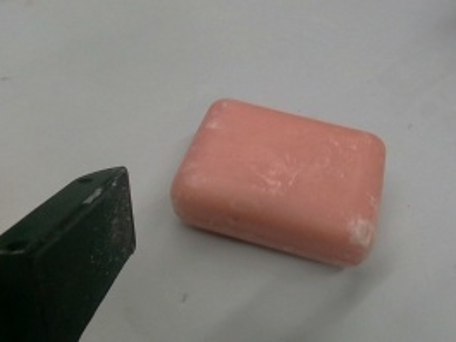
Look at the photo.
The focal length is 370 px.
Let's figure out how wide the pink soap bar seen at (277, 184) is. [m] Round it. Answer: Looks like 0.07 metres.
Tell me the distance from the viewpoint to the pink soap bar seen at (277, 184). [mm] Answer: Maybe 135 millimetres.
